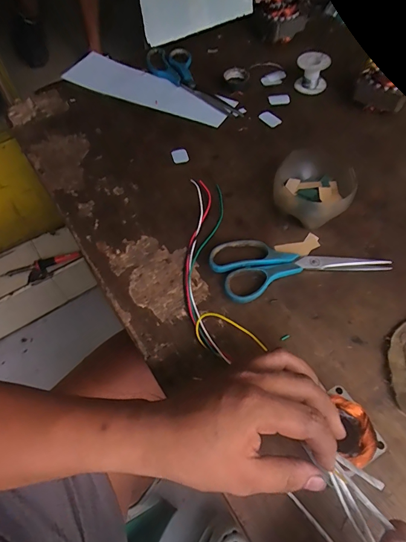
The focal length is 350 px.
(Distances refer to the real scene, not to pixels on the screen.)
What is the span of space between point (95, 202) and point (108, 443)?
0.314 metres

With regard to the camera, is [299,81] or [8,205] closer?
[299,81]

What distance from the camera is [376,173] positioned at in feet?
1.580

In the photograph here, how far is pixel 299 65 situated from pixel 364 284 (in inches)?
14.70

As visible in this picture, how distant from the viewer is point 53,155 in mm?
522

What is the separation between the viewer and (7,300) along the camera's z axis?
3.165ft

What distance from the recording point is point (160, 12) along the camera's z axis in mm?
1162

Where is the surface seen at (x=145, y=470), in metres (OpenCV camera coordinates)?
(-0.040, 0.139, 0.248)

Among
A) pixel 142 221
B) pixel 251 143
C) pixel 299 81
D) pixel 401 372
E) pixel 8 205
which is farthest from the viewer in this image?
pixel 8 205

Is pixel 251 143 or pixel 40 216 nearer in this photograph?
pixel 251 143

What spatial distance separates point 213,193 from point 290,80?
0.952ft

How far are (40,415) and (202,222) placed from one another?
270mm

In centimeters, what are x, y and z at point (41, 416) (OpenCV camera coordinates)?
(-12.3, 11.1, 27.0)

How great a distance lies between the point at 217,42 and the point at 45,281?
0.734 metres

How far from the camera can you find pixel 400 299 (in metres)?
0.389

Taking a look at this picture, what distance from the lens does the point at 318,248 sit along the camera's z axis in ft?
1.390

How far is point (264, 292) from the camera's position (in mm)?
391

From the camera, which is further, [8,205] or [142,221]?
[8,205]

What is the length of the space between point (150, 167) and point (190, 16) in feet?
3.315

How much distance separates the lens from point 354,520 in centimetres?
26.1

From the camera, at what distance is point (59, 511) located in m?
0.382

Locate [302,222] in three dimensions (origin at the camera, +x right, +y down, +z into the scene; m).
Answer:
(0.119, -0.057, 0.424)

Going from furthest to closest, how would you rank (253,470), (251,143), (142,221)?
(251,143) > (142,221) > (253,470)
